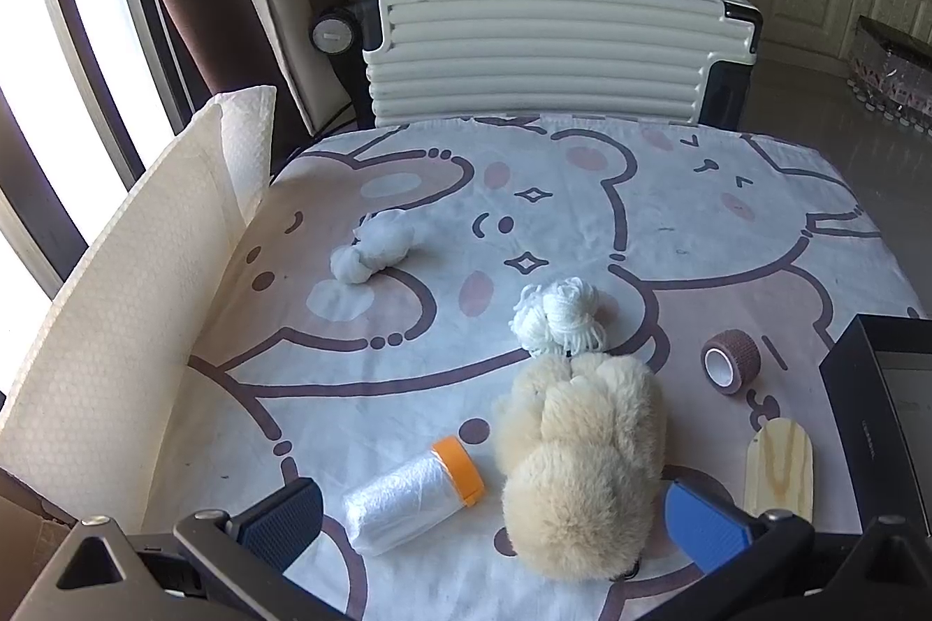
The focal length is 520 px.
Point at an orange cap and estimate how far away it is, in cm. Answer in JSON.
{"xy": [462, 471], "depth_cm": 30.4}
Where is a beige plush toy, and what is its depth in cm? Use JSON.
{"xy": [583, 424], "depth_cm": 28.0}
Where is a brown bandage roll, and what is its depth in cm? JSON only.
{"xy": [730, 358], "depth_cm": 34.2}
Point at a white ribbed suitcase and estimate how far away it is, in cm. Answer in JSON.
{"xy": [501, 33], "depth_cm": 50.8}
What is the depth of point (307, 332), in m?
0.424
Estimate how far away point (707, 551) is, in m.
0.110
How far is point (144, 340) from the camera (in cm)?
34.6
